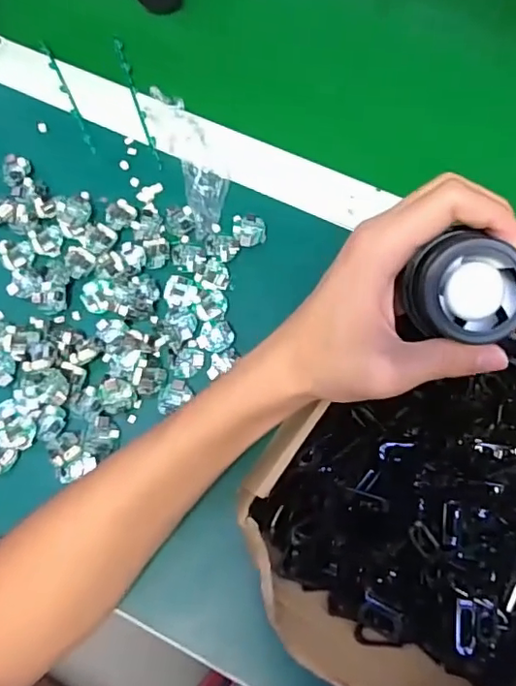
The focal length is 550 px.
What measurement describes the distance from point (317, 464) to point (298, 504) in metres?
0.026

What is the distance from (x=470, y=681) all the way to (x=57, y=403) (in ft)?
0.994

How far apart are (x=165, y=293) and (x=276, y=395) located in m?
0.165

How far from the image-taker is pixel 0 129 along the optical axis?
468 millimetres

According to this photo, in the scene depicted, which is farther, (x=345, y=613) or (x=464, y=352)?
(x=345, y=613)

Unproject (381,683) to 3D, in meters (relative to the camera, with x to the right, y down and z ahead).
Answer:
(0.067, 0.183, 0.297)

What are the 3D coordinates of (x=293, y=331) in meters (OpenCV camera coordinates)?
(0.018, -0.006, 0.277)

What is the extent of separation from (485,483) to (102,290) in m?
0.289

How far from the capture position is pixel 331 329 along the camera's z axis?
10.16 inches

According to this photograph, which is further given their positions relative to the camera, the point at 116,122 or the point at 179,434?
the point at 116,122

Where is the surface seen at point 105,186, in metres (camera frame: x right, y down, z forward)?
(-0.119, -0.124, 0.441)

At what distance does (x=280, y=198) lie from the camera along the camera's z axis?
0.421 m

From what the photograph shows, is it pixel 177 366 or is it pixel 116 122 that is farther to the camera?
pixel 116 122

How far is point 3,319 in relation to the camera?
0.416m

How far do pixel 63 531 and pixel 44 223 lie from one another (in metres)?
0.237

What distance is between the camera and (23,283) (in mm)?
416

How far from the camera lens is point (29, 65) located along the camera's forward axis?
0.486 meters

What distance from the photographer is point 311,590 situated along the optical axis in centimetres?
32.0

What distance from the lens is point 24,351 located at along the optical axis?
39.3 cm

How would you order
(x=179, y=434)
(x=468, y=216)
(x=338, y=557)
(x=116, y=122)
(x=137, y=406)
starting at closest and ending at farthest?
(x=468, y=216), (x=179, y=434), (x=338, y=557), (x=137, y=406), (x=116, y=122)

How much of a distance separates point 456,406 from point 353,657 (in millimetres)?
156

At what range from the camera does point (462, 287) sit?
0.243 meters

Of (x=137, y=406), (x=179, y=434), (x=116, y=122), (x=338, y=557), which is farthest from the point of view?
(x=116, y=122)
